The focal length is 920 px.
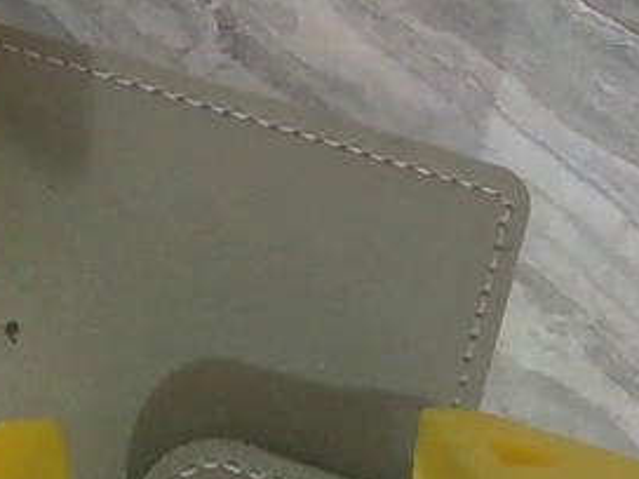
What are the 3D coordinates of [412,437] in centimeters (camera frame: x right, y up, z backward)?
(1.2, -2.6, -13.0)

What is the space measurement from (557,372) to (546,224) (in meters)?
0.020

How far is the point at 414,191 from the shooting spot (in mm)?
129

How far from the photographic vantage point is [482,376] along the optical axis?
0.131 metres

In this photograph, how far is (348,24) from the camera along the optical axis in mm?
130

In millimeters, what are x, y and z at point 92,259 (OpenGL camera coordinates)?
(-31, -3, -126)

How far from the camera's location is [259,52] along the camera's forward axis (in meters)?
0.129

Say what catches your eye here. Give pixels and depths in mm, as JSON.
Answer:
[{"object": "card holder", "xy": [186, 228], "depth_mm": 126}]

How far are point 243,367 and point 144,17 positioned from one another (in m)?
0.051

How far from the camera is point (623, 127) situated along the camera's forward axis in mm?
132

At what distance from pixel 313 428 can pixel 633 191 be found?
0.180ft

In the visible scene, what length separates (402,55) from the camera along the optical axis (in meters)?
0.130

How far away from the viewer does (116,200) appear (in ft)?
0.412

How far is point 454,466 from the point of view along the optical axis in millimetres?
84

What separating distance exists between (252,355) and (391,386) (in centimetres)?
1.9
